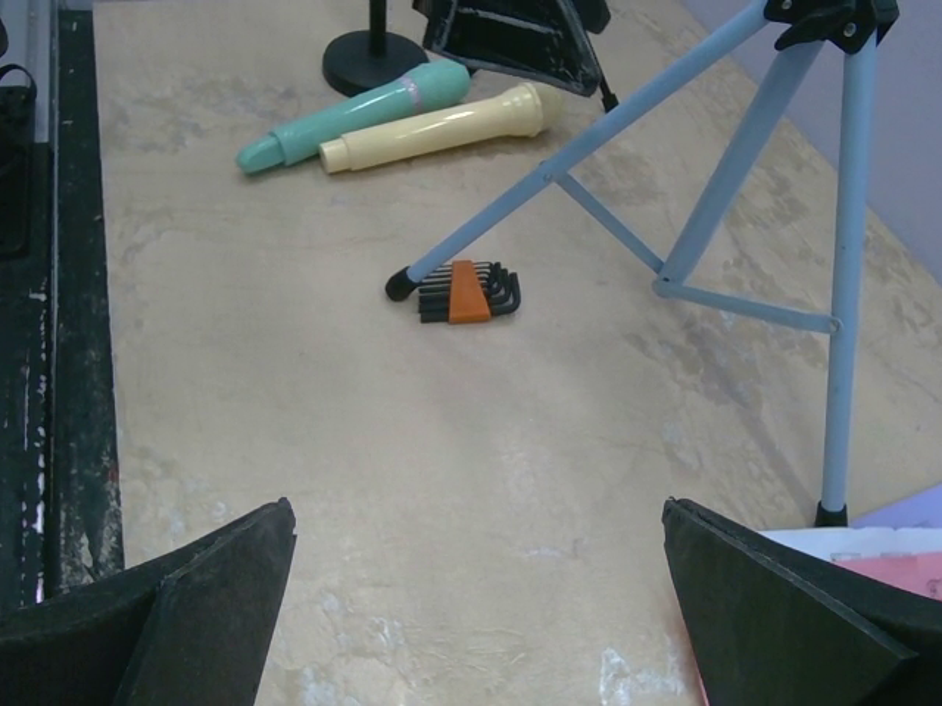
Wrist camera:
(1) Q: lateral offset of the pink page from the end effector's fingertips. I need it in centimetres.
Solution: right: 30.1cm
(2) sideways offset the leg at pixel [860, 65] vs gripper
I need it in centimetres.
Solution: right: 18.4cm
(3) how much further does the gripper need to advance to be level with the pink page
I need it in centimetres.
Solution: ~12.7cm
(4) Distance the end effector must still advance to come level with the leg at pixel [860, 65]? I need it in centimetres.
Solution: ~23.3cm
